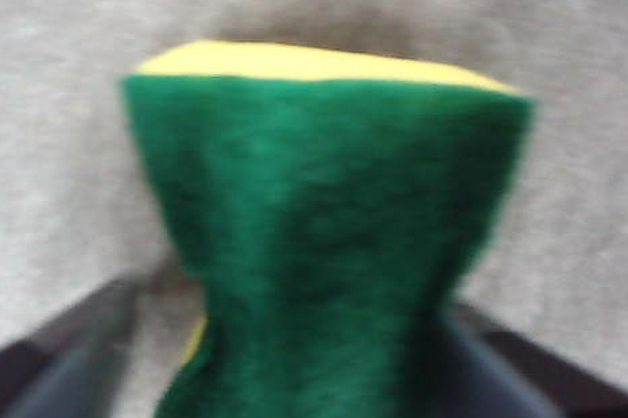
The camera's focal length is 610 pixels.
how far from the sponge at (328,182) are the gripper tips right now
Use cm. A rough figure will do. Answer: 4 centimetres
